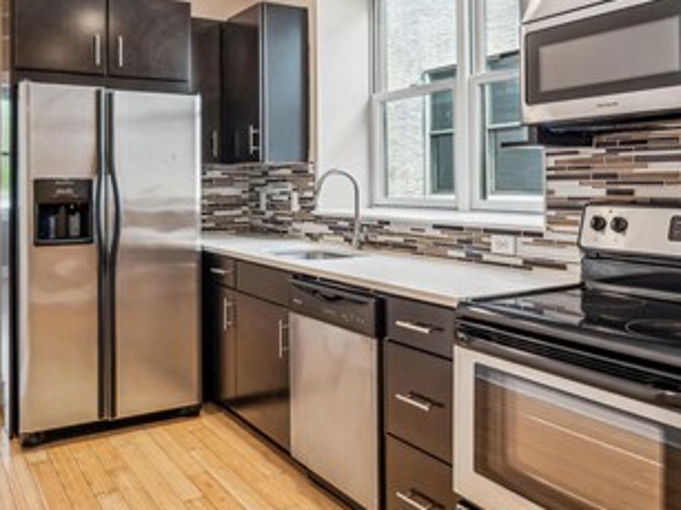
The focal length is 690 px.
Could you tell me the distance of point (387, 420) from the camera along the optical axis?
240cm

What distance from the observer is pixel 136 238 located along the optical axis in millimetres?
3413

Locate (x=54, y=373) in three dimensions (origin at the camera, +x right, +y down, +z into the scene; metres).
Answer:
(-1.37, 0.56, 3.29)

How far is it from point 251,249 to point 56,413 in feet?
3.97

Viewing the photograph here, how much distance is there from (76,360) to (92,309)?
25 cm

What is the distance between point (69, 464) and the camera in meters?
3.09

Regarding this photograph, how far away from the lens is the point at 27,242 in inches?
124

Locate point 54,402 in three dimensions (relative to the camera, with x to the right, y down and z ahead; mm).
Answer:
(-1373, 695, 3298)

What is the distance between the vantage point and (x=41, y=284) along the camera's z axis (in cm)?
321

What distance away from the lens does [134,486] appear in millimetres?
2870

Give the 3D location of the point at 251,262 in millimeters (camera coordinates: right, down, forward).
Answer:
(-429, 29, 3266)

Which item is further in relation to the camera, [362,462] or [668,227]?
[362,462]

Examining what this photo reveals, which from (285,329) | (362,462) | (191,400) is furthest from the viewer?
(191,400)

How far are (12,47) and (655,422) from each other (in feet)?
10.3

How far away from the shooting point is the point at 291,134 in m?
3.83

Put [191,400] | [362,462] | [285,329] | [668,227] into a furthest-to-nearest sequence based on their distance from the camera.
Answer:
[191,400] → [285,329] → [362,462] → [668,227]

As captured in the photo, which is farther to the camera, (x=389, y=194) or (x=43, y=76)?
(x=389, y=194)

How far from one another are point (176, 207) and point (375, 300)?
1.53 meters

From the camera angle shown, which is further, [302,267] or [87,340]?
[87,340]

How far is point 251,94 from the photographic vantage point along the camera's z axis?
12.5 ft

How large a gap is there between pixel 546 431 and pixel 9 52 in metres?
2.94

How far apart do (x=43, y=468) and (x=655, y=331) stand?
2.56 metres

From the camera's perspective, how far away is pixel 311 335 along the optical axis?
2.78 meters
